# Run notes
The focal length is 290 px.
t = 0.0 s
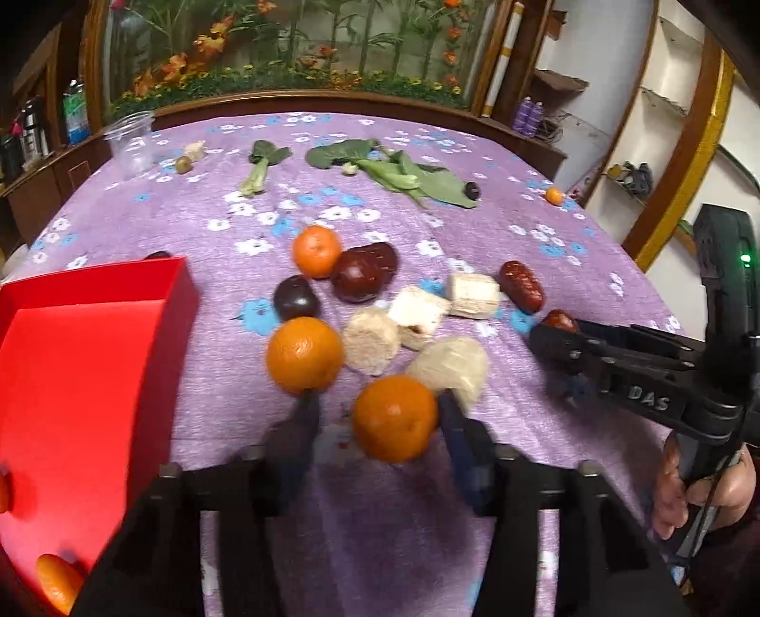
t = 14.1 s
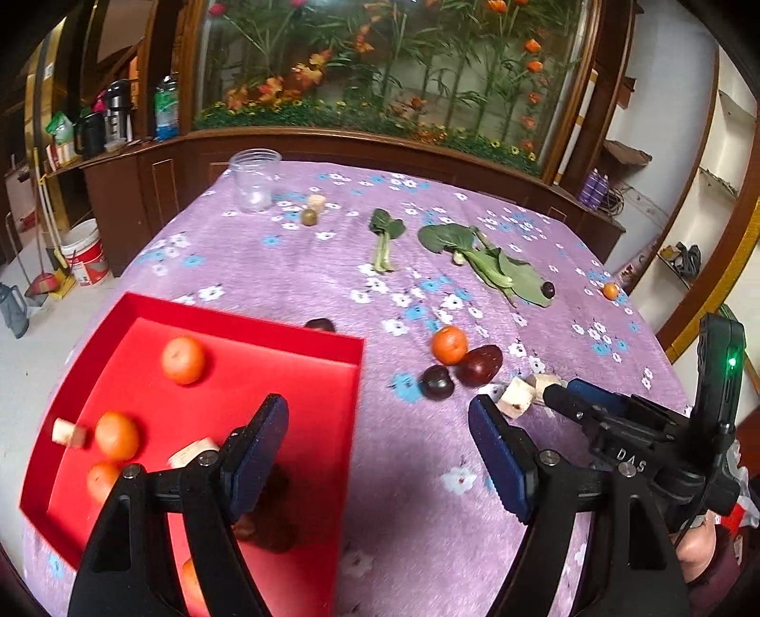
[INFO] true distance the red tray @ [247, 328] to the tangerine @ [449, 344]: 16.7 centimetres.
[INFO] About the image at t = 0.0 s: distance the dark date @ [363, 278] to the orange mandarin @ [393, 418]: 8.4 centimetres.
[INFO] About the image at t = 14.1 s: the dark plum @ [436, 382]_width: 2.6 centimetres.
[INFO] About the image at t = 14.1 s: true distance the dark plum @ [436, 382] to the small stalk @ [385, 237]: 23.0 centimetres.
